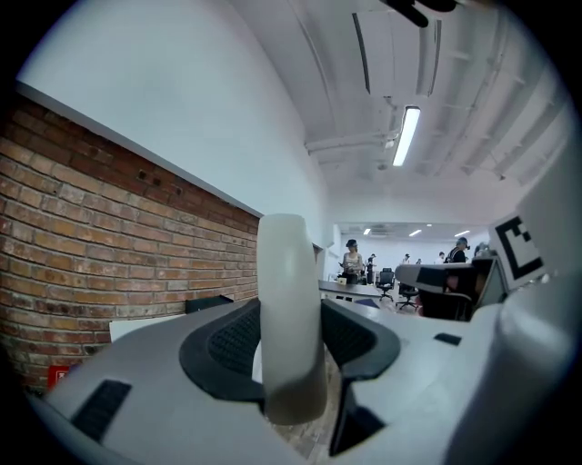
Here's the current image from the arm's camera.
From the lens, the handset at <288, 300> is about 9 centimeters away.
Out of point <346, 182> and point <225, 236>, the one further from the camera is point <346, 182>.
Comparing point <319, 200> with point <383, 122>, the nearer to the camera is point <383, 122>.
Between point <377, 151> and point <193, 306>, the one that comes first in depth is point <193, 306>.
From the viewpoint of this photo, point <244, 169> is 82 centimeters away.
